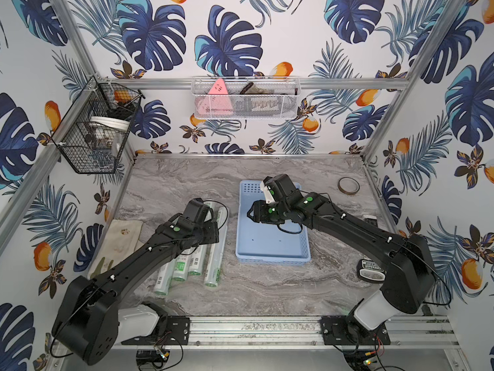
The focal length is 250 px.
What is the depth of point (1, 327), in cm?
57.0
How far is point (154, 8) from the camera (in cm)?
77.3
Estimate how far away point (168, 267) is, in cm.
84.6
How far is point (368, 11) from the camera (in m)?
0.774
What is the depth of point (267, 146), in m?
1.242
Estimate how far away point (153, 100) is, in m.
1.038
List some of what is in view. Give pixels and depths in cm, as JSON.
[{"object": "brown brush in basket", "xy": [249, 88], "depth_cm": 92.3}, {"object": "brown tape ring", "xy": [344, 191], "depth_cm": 110.2}, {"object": "white bowl in basket", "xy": [117, 123], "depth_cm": 81.6}, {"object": "beige work glove", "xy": [121, 236], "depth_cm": 96.6}, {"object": "pink triangular item", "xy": [219, 86], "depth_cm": 90.0}]
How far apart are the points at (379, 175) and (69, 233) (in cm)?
131.0
